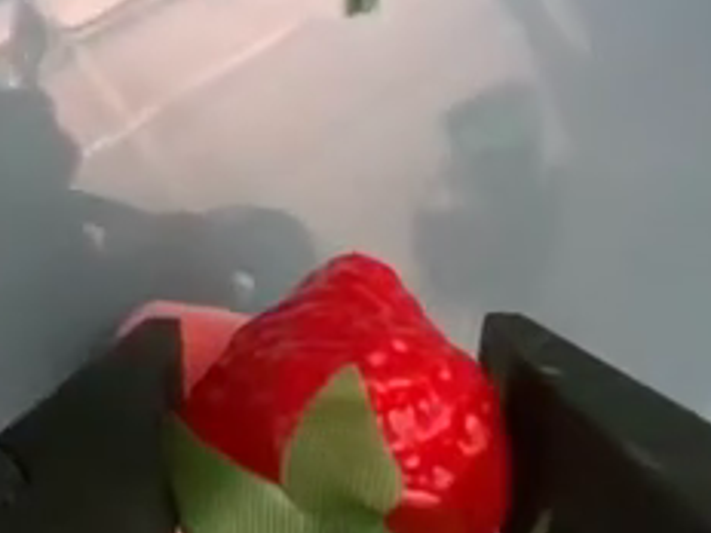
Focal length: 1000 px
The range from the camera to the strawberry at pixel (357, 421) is 86 mm.
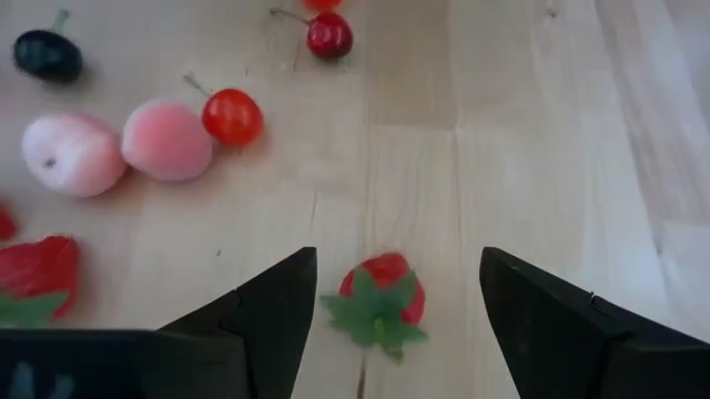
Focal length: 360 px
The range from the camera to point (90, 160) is 136 mm.
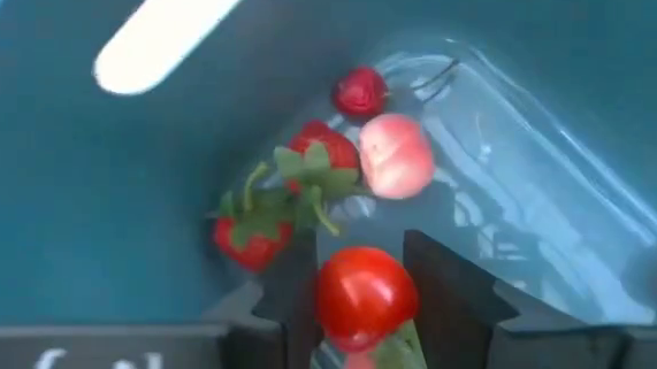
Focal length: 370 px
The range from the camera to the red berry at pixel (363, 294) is 88 mm.
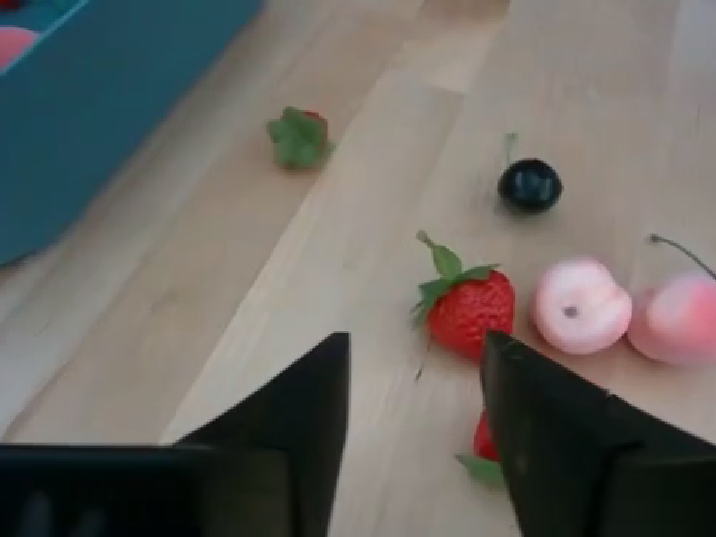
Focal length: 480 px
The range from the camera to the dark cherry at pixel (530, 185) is 195 mm.
